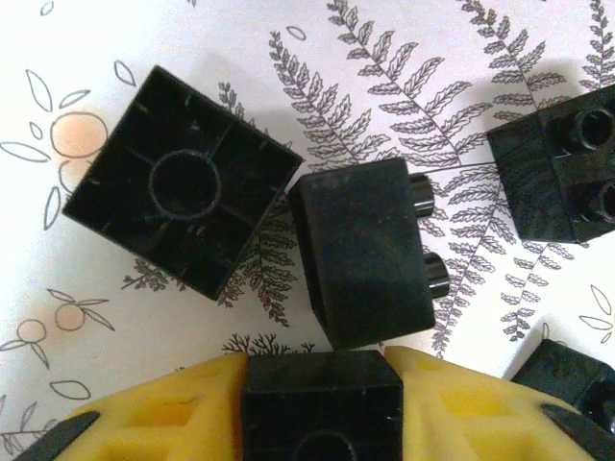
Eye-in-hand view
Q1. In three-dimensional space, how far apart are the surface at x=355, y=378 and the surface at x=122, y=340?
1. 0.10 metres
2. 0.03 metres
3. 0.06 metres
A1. 3

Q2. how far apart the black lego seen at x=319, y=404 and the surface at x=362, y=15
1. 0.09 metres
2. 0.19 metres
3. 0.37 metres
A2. 1

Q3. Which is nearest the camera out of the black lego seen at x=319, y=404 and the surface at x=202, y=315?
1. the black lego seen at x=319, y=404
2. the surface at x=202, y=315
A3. 1

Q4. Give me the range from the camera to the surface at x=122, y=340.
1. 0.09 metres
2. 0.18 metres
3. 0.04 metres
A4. 1

